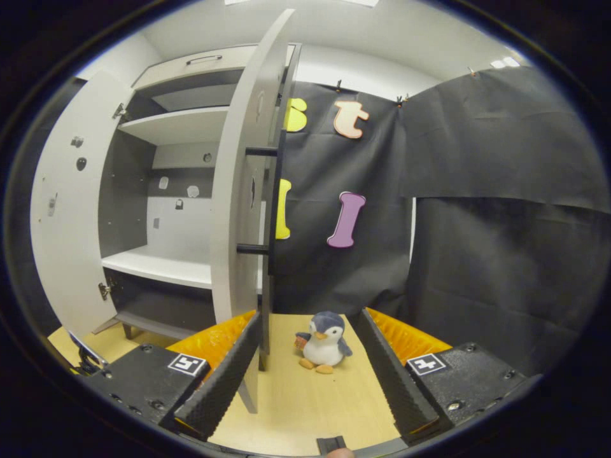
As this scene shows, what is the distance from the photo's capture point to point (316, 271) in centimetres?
95.9

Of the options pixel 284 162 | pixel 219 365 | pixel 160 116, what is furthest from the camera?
pixel 284 162

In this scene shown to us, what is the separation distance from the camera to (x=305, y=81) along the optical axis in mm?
871

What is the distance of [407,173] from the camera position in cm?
88.5

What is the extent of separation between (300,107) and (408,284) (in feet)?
3.815

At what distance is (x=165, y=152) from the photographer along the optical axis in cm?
54.2

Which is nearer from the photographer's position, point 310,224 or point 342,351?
point 342,351

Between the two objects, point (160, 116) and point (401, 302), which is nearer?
point (160, 116)

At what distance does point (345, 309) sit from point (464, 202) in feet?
2.676

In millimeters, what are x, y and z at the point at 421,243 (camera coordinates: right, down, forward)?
(528, 76, 819)

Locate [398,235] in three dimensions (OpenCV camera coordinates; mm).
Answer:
(476, 38, 960)

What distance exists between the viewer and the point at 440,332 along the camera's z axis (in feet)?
2.012

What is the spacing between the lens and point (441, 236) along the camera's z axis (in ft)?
2.270

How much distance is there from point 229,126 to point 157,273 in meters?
0.392

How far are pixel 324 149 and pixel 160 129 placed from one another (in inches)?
28.64

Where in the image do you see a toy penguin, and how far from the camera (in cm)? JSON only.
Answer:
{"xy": [323, 341], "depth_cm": 49.3}

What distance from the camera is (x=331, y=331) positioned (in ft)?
1.564

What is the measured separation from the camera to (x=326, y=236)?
94.8cm
